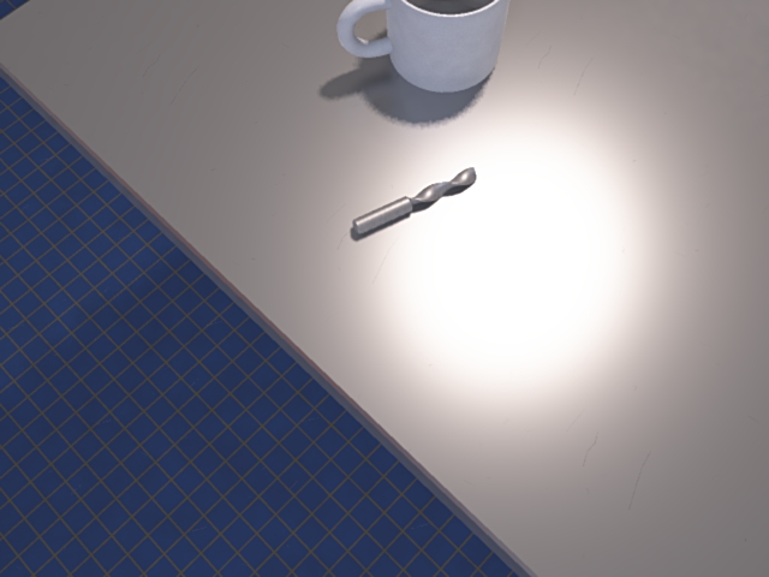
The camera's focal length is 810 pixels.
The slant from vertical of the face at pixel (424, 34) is 0°.
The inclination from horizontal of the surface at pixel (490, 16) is 90°.
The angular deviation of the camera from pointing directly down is 24°.
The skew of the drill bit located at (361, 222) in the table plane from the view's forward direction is 66°.
